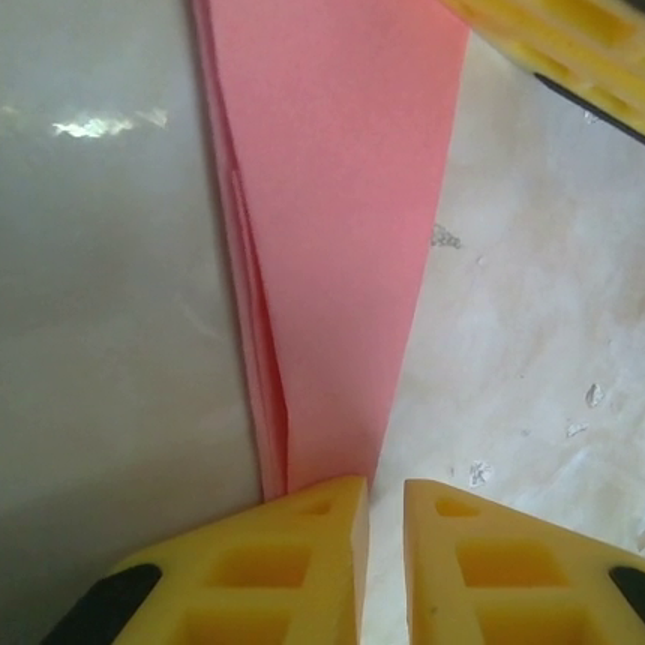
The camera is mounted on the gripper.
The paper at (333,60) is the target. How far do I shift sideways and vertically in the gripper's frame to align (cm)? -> Left: 0.6 centimeters and up: 6.5 centimeters.
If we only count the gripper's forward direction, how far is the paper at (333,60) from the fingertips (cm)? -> About 0.8 centimeters.
